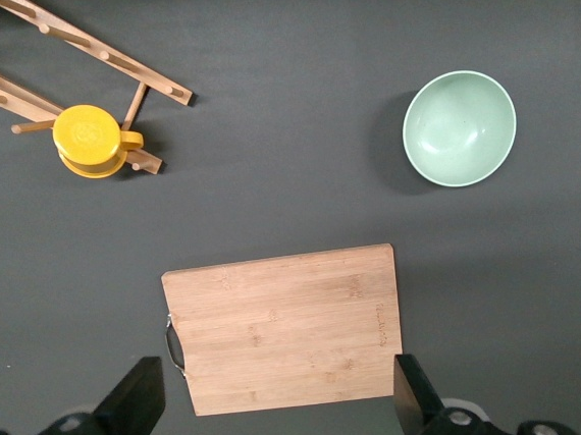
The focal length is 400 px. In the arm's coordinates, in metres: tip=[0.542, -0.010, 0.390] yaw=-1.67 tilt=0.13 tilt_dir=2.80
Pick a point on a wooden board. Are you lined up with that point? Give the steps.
Wooden board: at (282, 330)
Spot straight below the gripper: (306, 215)
Offset right in the picture ~ -0.037 m
Offset up in the picture ~ -0.170 m
Picture right, in the arm's axes = (cos(yaw), sin(yaw)) = (cos(-1.67), sin(-1.67)) = (-0.099, -0.995)
Picture up, in the arm's axes = (-sin(yaw), cos(yaw)) = (0.995, -0.099)
Move = offset right * picture right + offset up * picture up = -0.037 * (-0.099, -0.995) + (-0.170) * (0.995, -0.099) = (-0.165, 0.054) m
Goal = tip + move = (0.542, -0.010) + (-0.165, 0.054) = (0.377, 0.044) m
Distance to move = sqrt((-0.165)**2 + 0.054**2) = 0.174 m
Lined up (within 0.02 m)? 0.174 >= 0.02, so no
